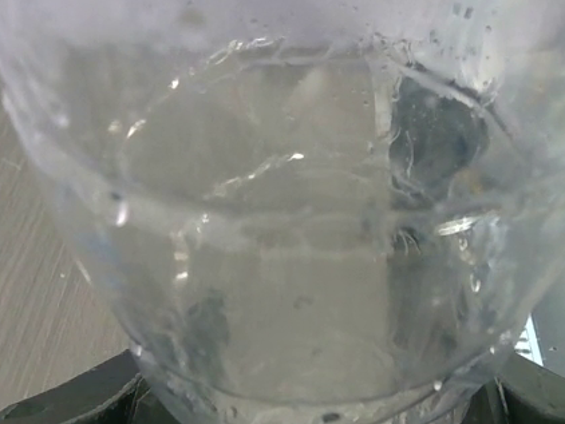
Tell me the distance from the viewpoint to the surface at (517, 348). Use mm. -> 423
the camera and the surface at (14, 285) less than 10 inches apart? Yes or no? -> no
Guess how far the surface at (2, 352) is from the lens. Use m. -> 0.431
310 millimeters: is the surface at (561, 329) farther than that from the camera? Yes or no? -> yes
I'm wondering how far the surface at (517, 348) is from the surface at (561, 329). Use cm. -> 5.2
